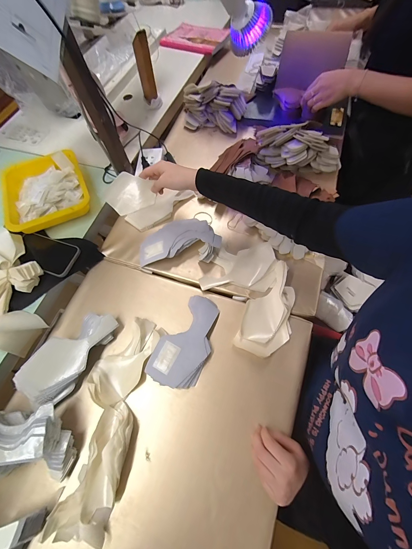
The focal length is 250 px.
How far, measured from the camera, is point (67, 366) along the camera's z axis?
18.03 inches

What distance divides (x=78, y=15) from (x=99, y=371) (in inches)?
29.09

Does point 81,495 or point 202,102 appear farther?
point 202,102

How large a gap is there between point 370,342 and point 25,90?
3.855 feet

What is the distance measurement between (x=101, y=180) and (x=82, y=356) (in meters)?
0.463

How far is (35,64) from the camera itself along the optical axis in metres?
0.450

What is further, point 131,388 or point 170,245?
point 170,245

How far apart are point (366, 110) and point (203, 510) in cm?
100.5

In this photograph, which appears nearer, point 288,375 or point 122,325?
point 288,375

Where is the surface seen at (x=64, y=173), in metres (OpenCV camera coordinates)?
(-0.387, -0.275, 0.668)

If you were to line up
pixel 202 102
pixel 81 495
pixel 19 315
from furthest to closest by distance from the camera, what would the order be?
pixel 202 102 → pixel 19 315 → pixel 81 495

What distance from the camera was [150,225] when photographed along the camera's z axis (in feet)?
2.046

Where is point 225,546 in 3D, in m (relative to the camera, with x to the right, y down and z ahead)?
(0.028, 0.396, 0.357)

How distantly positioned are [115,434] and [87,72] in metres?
0.649

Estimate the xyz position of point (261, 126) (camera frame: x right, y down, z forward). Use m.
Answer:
(0.167, -0.447, 0.743)

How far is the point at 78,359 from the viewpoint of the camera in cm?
46.4

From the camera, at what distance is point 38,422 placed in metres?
0.393

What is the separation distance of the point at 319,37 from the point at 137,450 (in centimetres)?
112.7

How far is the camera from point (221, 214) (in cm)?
62.8

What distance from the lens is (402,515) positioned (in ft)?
0.645

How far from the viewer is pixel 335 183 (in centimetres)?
64.1

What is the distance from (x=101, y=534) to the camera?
37.4 centimetres

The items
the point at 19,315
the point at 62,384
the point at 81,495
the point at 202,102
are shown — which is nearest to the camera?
the point at 81,495
